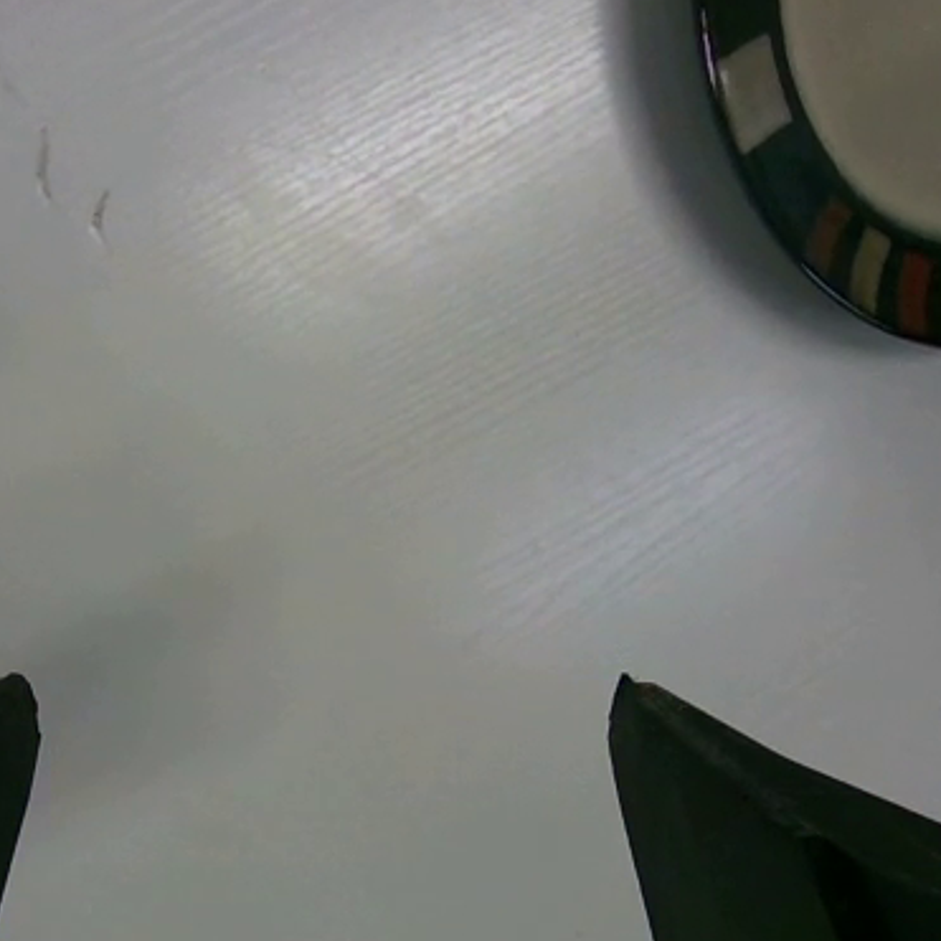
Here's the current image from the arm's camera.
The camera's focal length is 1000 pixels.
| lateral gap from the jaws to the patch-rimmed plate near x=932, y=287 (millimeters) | right 183 |
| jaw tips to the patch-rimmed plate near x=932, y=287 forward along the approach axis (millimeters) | 181 |
